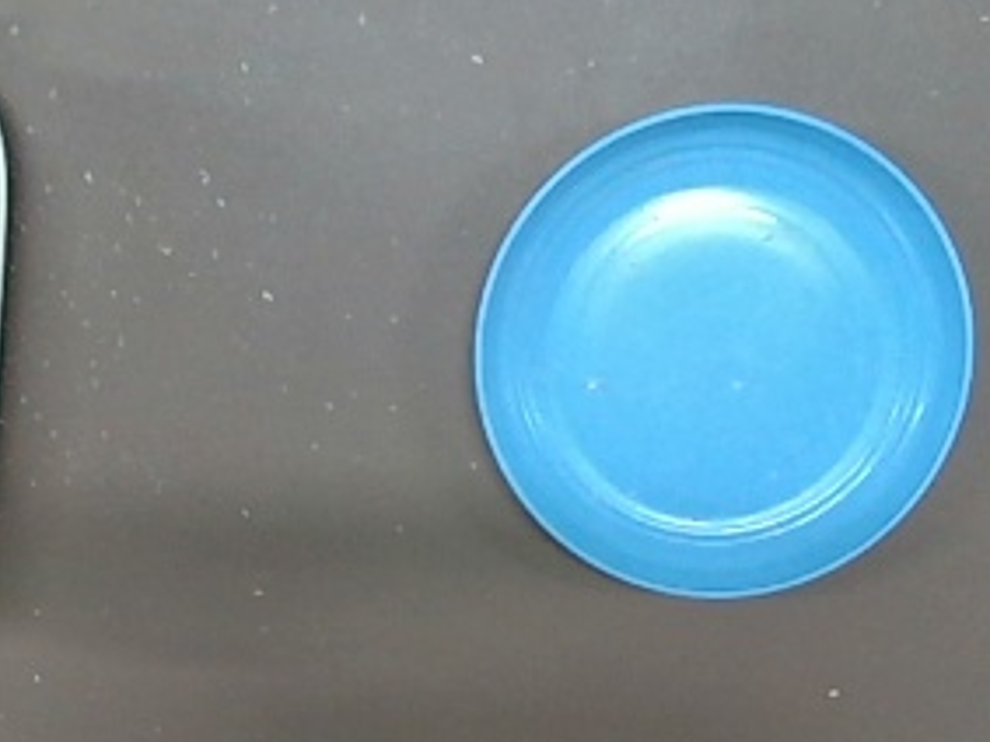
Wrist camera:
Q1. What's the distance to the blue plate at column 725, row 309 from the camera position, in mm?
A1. Roughly 555 millimeters.

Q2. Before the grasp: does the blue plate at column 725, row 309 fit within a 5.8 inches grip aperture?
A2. Nope.

